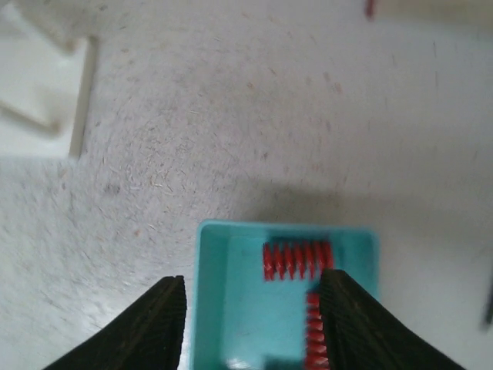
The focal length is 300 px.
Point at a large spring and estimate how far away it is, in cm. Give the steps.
Position in the image: (312, 257)
Opposite edges: (263, 262), (332, 259)
Size in pixels = √((332 − 263)² + (262 − 259)²) = 69 px
Actual size ≈ 4.9 cm
Depth = focal length × actual size / size in pixels = 300 × 4.9 / 69 = 21.3 cm
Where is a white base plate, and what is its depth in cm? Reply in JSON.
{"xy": [45, 85], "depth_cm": 28.8}
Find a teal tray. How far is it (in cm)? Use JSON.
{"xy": [249, 319], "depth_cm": 23.5}
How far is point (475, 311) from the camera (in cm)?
22.1
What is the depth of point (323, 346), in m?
0.207
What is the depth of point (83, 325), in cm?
24.7
